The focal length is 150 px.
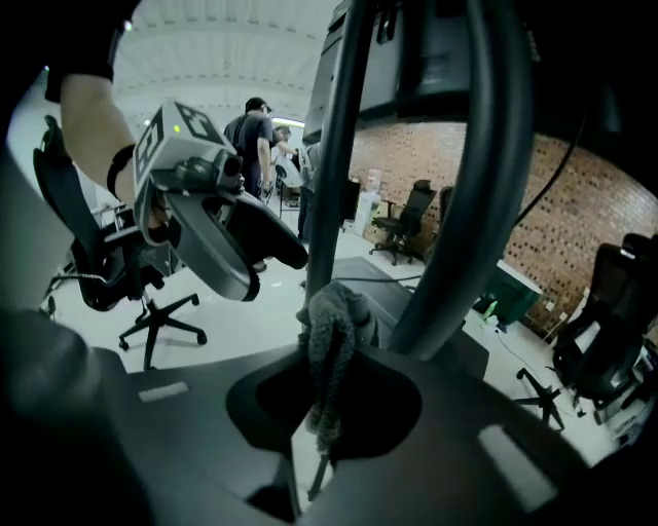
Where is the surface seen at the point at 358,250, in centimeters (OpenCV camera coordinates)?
(46.4, -20.0, 247.1)

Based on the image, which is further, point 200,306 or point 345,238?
point 345,238

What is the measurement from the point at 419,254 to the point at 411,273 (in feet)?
2.061

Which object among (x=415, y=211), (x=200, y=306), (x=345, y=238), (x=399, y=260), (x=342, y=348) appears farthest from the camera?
(x=345, y=238)

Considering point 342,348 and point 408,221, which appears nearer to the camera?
point 342,348

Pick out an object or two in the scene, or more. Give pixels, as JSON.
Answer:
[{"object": "grey fuzzy cloth", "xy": [331, 338]}]

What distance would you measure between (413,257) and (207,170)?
284.7 centimetres

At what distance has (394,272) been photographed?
197.1 cm

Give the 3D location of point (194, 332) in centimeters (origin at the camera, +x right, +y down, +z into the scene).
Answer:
(-76.2, 39.6, 67.1)

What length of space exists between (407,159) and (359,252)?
1.909 metres

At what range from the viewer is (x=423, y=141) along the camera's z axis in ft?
6.498

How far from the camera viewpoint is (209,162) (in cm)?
10.4

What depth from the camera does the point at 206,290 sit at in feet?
3.578

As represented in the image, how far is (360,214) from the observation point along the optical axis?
2987 millimetres

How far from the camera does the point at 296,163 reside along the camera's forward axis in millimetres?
1702

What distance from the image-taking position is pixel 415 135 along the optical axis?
2.051 m

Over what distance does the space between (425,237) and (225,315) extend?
2.787m

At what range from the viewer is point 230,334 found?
838 mm
